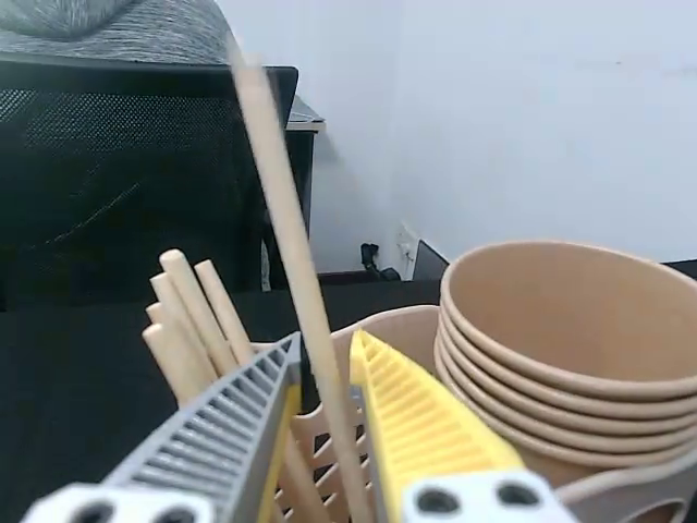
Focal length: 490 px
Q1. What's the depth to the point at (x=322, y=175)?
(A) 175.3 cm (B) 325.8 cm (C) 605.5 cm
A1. (A)

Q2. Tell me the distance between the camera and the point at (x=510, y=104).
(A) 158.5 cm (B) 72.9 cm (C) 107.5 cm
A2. (C)

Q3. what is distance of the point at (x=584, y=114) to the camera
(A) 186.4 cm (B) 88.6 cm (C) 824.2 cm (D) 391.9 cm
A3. (B)

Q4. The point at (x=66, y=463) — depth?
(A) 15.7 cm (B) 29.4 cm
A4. (B)

